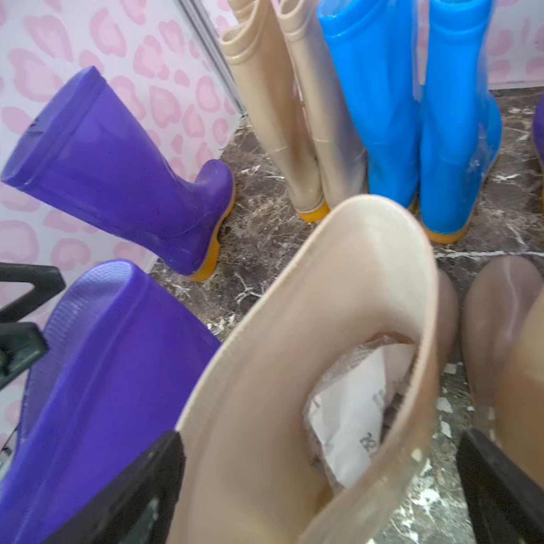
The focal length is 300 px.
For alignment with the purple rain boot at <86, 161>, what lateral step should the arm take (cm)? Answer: That's 26.4 cm to the left.
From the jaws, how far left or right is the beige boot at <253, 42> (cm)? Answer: Close to 5.9 cm to the left.
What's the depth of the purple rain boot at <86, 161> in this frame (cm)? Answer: 34.4 cm or so.
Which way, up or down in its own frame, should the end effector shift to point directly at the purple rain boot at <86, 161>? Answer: Move the gripper up.
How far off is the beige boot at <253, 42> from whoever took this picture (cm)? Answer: Approximately 26.7 cm.
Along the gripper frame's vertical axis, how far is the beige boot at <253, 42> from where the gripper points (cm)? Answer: You'd move 13.8 cm up.
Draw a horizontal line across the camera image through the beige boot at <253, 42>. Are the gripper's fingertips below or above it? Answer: The gripper's fingertips appear below the beige boot at <253, 42> in the camera image.
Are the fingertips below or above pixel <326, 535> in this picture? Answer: In the picture, the fingertips are above pixel <326, 535>.
